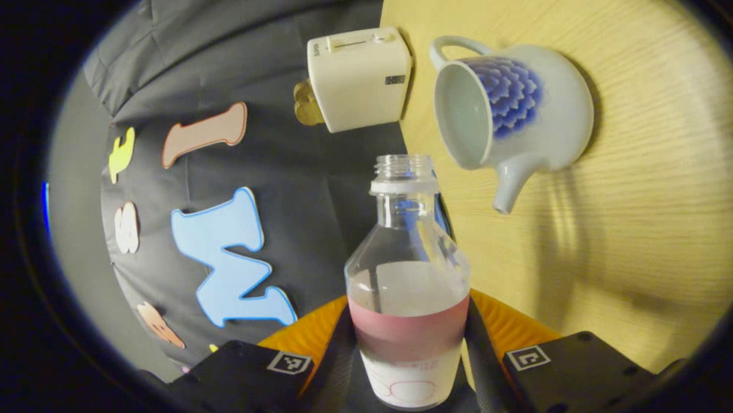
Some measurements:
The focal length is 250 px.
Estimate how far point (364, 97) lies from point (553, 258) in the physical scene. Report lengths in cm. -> 36.2 centimetres.
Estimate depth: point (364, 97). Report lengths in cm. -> 35.3 centimetres.
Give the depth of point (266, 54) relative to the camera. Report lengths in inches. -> 20.1 inches.
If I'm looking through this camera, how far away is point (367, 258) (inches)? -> 4.2 inches.
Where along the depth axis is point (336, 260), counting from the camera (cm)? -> 50.6 centimetres.
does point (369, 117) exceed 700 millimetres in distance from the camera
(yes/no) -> No.
